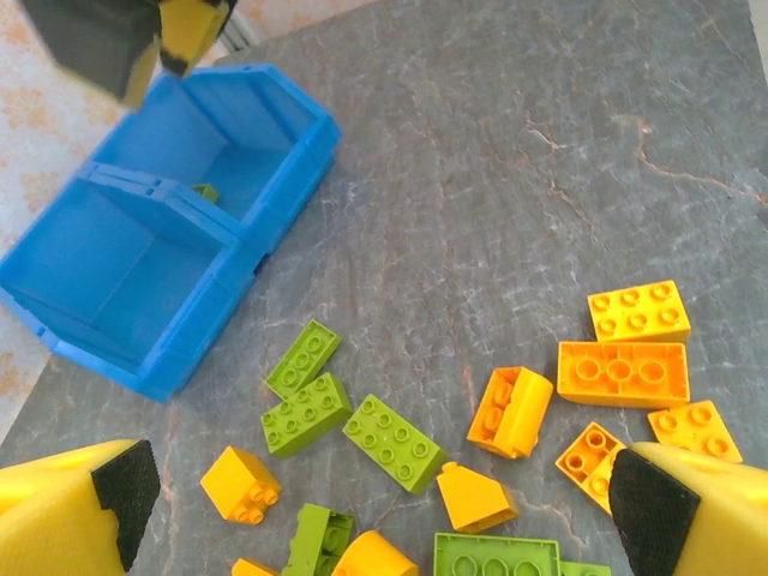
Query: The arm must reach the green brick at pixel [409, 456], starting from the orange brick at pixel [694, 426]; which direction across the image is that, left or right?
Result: Left.
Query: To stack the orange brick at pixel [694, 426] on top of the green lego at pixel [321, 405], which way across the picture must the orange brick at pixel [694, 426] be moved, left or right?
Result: Left.
